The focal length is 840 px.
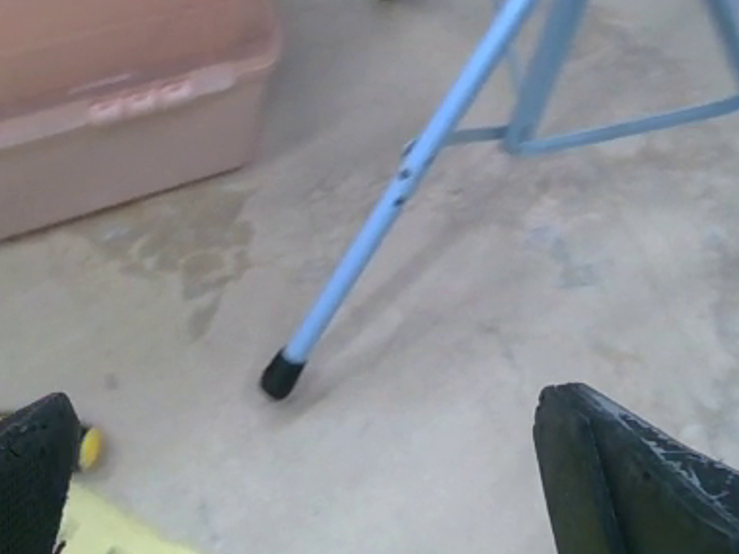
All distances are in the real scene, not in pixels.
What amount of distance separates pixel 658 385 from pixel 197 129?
1.059ft

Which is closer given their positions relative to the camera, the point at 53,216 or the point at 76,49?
the point at 76,49

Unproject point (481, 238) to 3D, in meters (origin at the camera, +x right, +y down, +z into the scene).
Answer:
(0.075, -0.027, 0.568)

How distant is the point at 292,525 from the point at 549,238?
0.264 meters

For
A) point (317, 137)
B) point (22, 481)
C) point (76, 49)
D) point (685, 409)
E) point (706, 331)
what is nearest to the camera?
point (22, 481)

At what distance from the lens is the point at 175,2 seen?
0.431 meters

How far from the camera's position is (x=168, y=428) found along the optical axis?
1.521ft

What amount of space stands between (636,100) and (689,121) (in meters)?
0.044

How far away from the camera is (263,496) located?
448 millimetres

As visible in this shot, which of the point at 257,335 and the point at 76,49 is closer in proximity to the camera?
the point at 76,49

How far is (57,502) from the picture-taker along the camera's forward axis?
13.7cm

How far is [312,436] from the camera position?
471 millimetres

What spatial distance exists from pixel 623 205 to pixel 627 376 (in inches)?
5.57

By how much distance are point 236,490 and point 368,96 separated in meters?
0.320

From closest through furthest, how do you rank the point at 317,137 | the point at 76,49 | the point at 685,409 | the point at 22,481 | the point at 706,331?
the point at 22,481, the point at 76,49, the point at 685,409, the point at 706,331, the point at 317,137

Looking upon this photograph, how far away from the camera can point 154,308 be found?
0.505 m

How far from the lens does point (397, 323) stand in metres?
0.520

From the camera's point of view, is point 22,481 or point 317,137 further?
point 317,137

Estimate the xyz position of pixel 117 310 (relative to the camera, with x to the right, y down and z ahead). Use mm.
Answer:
(-152, 20, 501)

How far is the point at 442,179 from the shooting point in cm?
59.3

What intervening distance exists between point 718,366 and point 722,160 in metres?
0.189

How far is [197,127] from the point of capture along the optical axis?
50.2 cm

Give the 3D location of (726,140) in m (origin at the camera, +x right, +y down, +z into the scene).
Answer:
(0.279, -0.107, 0.652)
